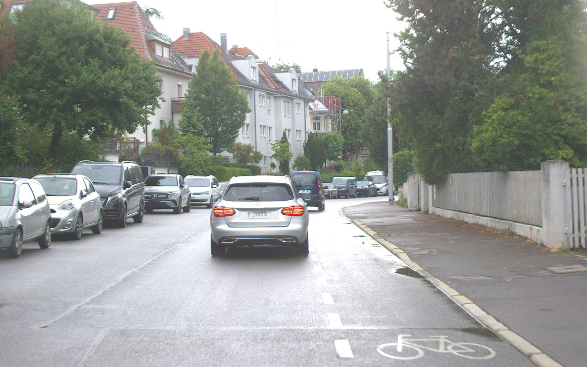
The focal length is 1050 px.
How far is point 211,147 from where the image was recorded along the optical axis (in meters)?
74.6

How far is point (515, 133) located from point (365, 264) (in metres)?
5.39

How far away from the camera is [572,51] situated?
21.6 m

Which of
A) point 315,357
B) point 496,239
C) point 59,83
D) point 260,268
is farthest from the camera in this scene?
point 59,83

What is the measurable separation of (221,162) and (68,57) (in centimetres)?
3434

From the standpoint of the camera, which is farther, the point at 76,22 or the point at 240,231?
the point at 76,22

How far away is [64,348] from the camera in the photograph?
9.24m

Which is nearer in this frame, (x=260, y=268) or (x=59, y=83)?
(x=260, y=268)

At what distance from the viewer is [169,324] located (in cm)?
1059

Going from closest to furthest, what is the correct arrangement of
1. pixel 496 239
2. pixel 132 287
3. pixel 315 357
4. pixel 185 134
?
pixel 315 357, pixel 132 287, pixel 496 239, pixel 185 134

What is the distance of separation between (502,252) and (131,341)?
32.8 feet

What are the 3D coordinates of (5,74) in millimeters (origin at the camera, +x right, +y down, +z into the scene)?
(-10095, -3698, 36978)

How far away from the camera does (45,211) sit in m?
20.4

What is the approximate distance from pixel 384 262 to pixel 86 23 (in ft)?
93.7

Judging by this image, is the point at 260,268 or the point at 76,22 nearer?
the point at 260,268

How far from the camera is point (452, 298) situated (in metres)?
12.9

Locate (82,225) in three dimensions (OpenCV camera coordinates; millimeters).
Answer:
(-4778, 1039, 23915)

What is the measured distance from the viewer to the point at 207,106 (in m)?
77.9

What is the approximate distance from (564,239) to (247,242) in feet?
17.5

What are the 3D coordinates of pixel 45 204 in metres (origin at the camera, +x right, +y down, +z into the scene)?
(-4.85, 0.48, 20.63)

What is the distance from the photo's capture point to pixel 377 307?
12.3 meters

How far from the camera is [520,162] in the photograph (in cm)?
2244

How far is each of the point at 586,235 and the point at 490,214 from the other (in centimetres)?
696
